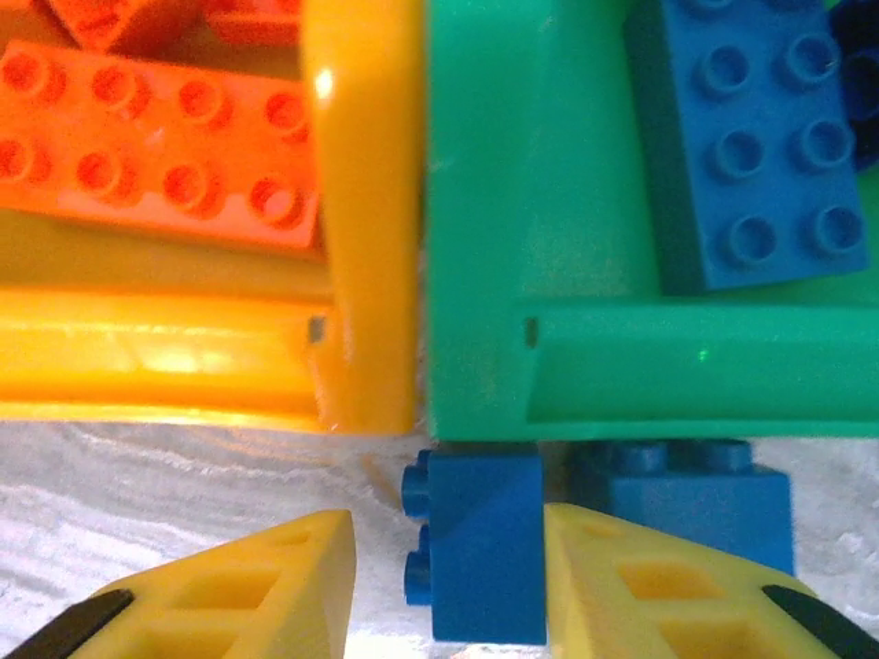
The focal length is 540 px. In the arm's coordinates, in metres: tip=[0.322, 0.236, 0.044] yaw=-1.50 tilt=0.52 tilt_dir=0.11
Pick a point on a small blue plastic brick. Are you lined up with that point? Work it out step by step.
Small blue plastic brick: at (480, 551)
Where the gripper would land: (447, 533)
Error right in the picture: about 0.006 m
Error up in the picture: about -0.001 m
Picture right, in the arm's axes = (cos(yaw), sin(yaw)) = (cos(-1.50), sin(-1.50)) = (0.071, -0.997)
Picture up, in the arm's axes = (-sin(yaw), cos(yaw)) = (0.997, 0.071)
Move = error right * picture right + error up * picture up = 0.006 * (0.071, -0.997) + (-0.001) * (0.997, 0.071) = (-0.001, -0.006) m
Goal = tip + move = (0.322, 0.236) + (-0.001, -0.006) = (0.321, 0.230) m
Length of the move = sqrt((-0.001)^2 + (-0.006)^2) = 0.006 m
Lined up (within 0.02 m)? 0.006 < 0.02, so yes
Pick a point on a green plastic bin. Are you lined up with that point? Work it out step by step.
Green plastic bin: at (551, 206)
Where the gripper would land: (447, 533)
Error right in the picture: about 0.025 m
Error up in the picture: about 0.063 m
Picture right, in the arm's axes = (cos(yaw), sin(yaw)) = (cos(-1.50), sin(-1.50)) = (0.071, -0.997)
Picture up, in the arm's axes = (-sin(yaw), cos(yaw)) = (0.997, 0.071)
Move = error right * picture right + error up * picture up = 0.025 * (0.071, -0.997) + 0.063 * (0.997, 0.071) = (0.065, -0.020) m
Goal = tip + move = (0.322, 0.236) + (0.065, -0.020) = (0.387, 0.216) m
Length of the move = sqrt(0.065^2 + (-0.020)^2) = 0.068 m
Lined up (within 0.02 m)? 0.068 >= 0.02, so no
